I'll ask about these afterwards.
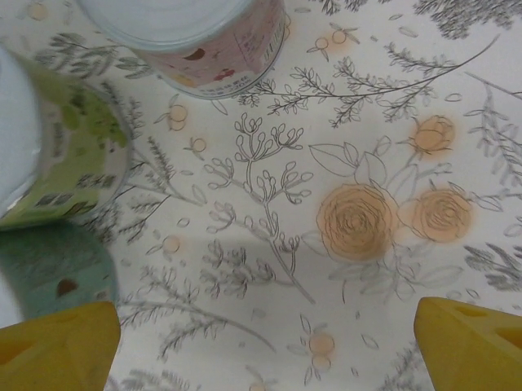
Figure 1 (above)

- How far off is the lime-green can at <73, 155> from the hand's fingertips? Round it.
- 0.10 m
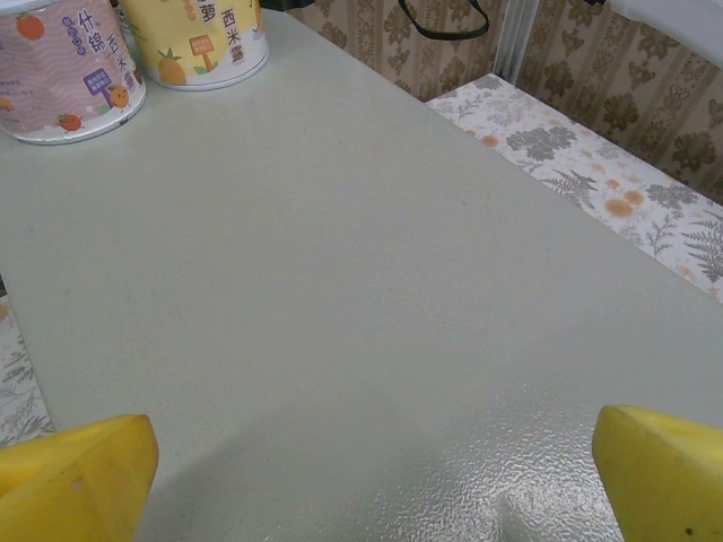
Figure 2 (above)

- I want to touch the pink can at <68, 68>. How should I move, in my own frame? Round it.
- 0.14 m left, 0.07 m up, 0.15 m forward
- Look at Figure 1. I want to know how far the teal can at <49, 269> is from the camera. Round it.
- 0.13 m
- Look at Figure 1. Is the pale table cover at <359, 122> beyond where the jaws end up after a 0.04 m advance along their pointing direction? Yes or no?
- yes
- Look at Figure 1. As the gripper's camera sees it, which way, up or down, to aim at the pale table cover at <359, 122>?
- up
